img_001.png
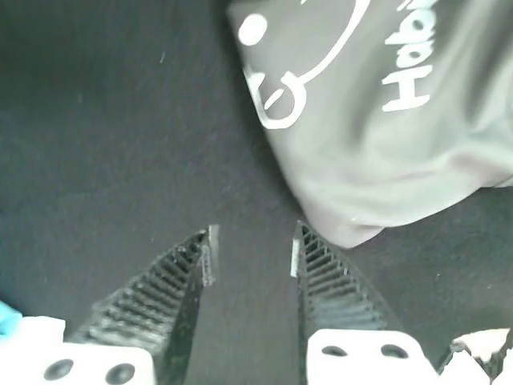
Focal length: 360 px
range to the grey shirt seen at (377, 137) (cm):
22.5
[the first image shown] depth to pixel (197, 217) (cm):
24.9
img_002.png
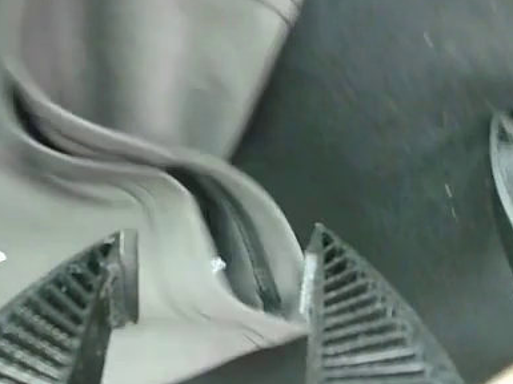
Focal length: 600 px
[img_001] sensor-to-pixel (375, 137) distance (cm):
22.5
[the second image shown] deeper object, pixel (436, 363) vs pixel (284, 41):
pixel (284, 41)
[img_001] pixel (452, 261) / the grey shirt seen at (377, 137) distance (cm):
10.3
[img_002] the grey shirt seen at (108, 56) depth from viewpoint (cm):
24.4
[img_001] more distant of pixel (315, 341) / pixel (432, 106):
pixel (432, 106)
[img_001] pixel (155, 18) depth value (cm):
21.7
